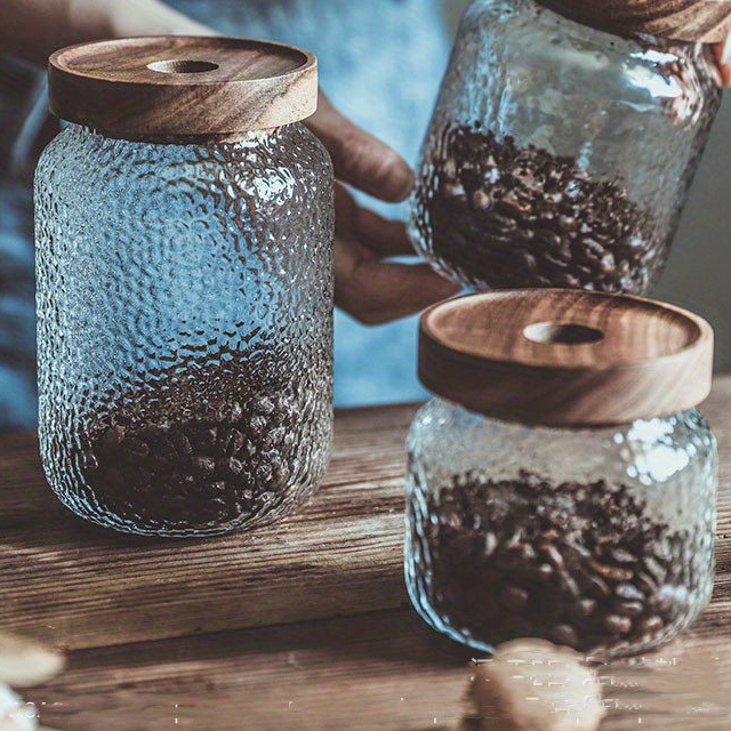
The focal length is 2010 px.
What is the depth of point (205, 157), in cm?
69.1
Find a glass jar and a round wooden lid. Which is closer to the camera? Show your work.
Glass jar: at (185, 284), depth ≈ 70.5 cm
Round wooden lid: at (565, 355), depth ≈ 61.0 cm
Depths: 61.0 < 70.5
Closer to the camera: round wooden lid
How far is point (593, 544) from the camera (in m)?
0.619
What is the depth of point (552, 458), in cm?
62.7
